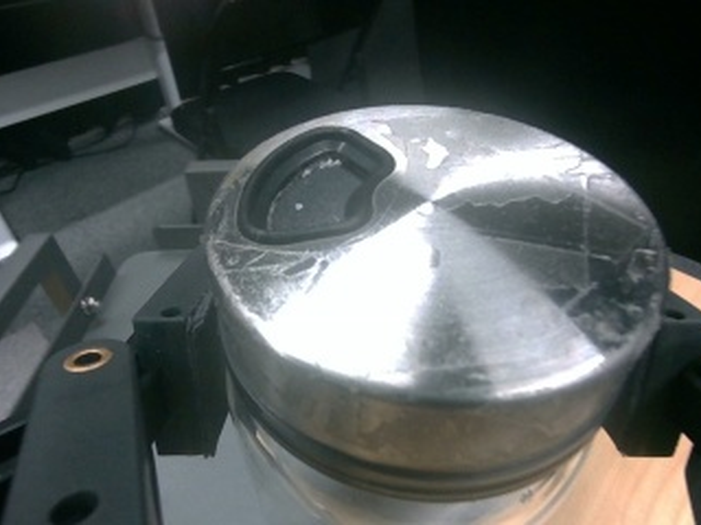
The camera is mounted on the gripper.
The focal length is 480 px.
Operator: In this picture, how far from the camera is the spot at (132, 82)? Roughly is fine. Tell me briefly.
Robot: 7 ft, roughly.
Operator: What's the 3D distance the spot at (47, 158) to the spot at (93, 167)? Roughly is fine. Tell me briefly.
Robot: Somewhere around 1 ft.
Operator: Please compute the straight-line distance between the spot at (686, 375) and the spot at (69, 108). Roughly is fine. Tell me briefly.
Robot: I'd say 9 ft.
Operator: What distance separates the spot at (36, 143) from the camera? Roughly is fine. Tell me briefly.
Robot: That's 7 ft.
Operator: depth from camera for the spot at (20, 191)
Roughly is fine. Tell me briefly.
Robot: Estimated at 7 ft.
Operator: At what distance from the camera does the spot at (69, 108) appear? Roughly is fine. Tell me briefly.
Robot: I'd estimate 7 ft.
